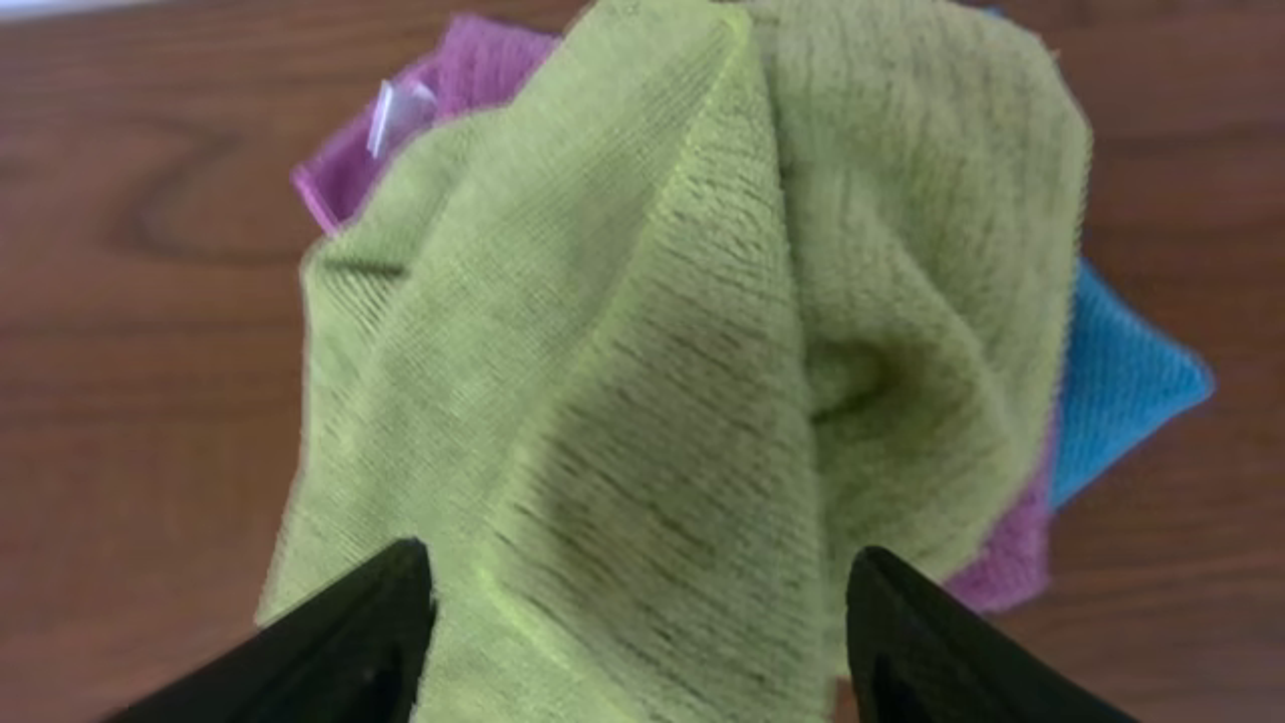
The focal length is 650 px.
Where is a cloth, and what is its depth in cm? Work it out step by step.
Position in the image: (565, 280)
Edges: (310, 315), (1051, 406)
Size in pixels = sqrt((1051 - 310)^2 + (406 - 315)^2) = 747 px
Actual size: about 16.3 cm
Depth = focal length * actual size / size in pixels = 650 * 16.3 / 747 = 14.2 cm
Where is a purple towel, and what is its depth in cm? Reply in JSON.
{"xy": [488, 57], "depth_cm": 19.4}
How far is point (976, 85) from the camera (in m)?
0.135
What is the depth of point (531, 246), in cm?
13.4
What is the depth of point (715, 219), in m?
0.119
